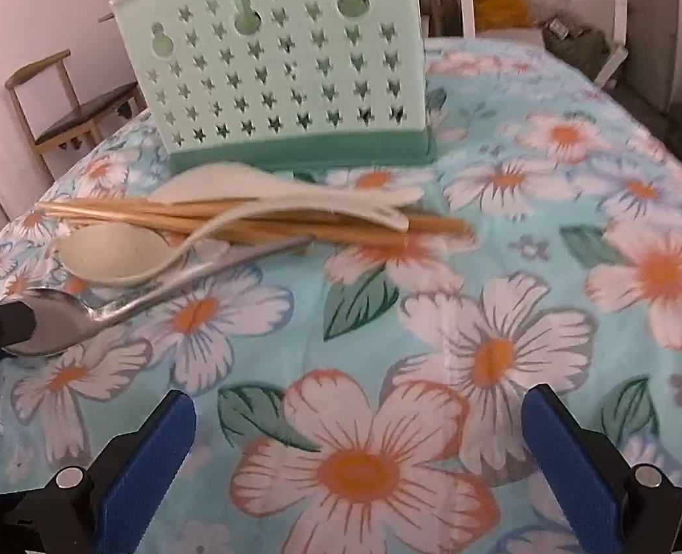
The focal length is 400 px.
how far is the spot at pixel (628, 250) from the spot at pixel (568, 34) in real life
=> ~2.000 meters.
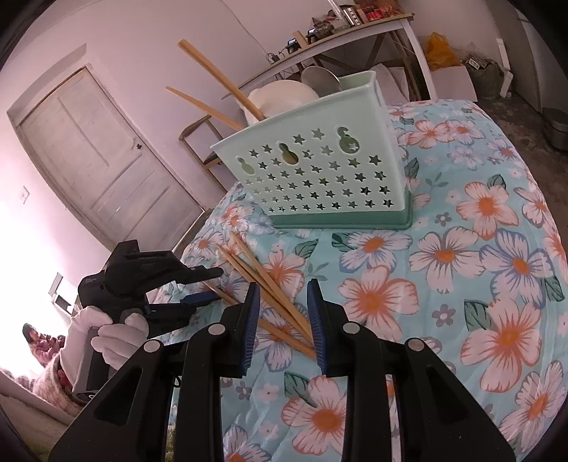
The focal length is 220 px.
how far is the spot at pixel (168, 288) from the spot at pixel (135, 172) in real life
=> ~1.641 meters.
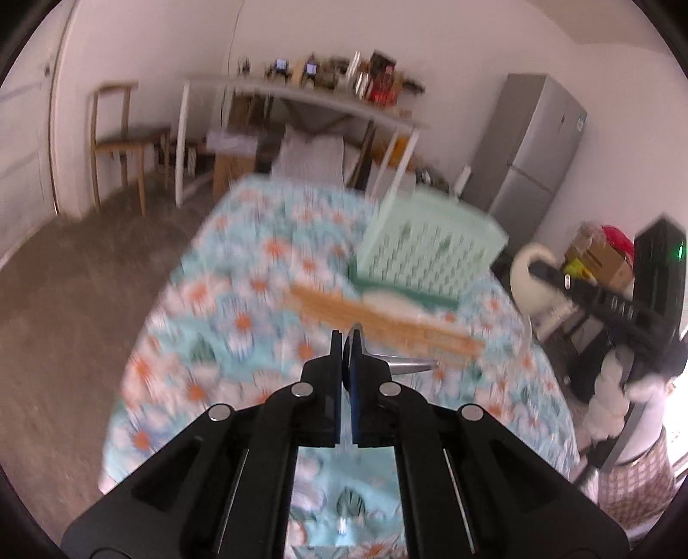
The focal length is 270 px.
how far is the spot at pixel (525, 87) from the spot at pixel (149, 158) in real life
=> ~2.998 meters.
